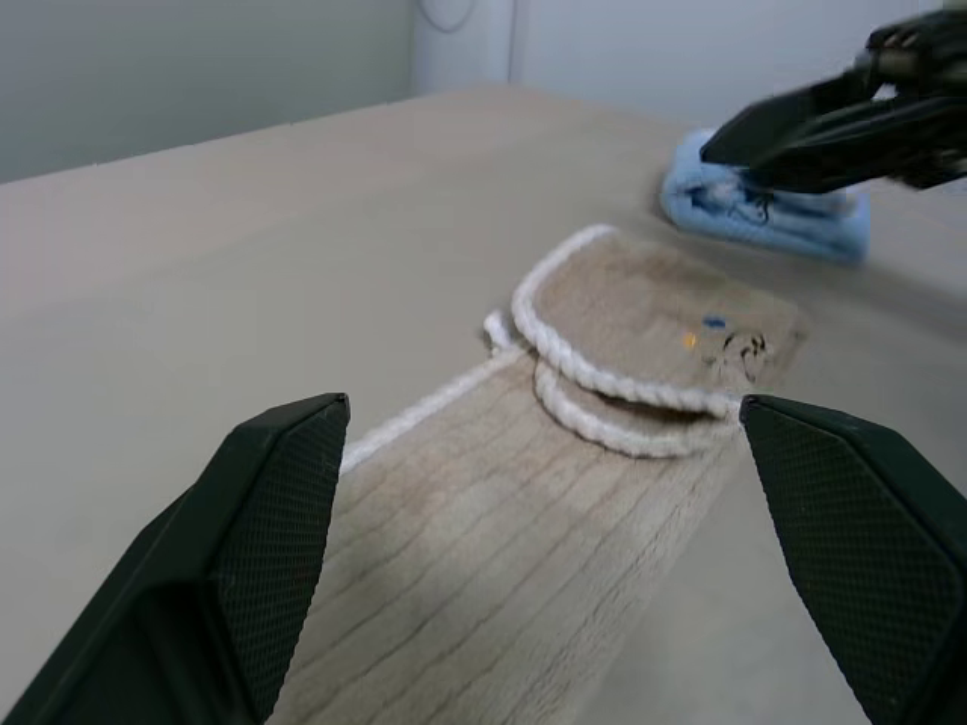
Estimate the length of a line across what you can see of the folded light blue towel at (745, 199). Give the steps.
Real size ≈ 14.2 cm
Opposite edges: (669, 168), (867, 250)
Apparent size = √((867 − 669)² + (250 − 168)²) = 214 px
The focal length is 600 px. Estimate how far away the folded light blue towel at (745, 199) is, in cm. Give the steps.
Depth = focal length × real size ÷ apparent size = 600 × 14.2 ÷ 214 = 39.8 cm
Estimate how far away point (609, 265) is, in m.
0.326
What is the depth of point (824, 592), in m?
0.079
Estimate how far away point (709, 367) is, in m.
0.261
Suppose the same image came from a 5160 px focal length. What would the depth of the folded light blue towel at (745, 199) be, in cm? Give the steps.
Depth = focal length × real size ÷ apparent size = 5160 × 14.2 ÷ 214 = 342.4 cm
